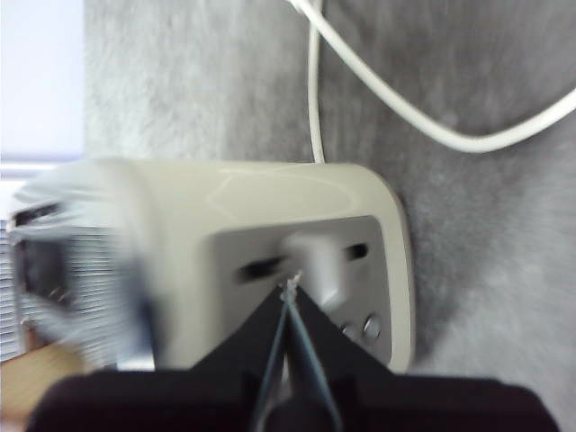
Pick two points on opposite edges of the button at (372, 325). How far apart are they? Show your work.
True size ≈ 1.4 cm
Edge pixels: (372, 314), (372, 340)
Apparent size = 340 − 314 = 26 px
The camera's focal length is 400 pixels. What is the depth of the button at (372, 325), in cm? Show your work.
Distance = focal length × true size / apparent size = 400 × 1.4 / 26 = 21.5 cm
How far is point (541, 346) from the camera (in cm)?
20.5
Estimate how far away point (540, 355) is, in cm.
20.6
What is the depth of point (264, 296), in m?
0.173
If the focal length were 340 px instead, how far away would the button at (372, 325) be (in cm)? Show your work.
Distance = focal length × true size / apparent size = 340 × 1.4 / 26 = 18.3 cm
